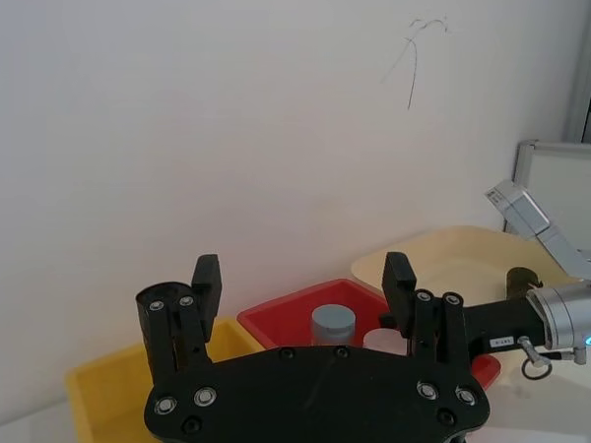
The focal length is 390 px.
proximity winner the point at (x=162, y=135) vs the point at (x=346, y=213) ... point at (x=162, y=135)
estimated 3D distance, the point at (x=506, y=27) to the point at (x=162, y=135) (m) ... 0.64
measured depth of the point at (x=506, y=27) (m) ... 0.68
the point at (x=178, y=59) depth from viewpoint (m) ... 0.38
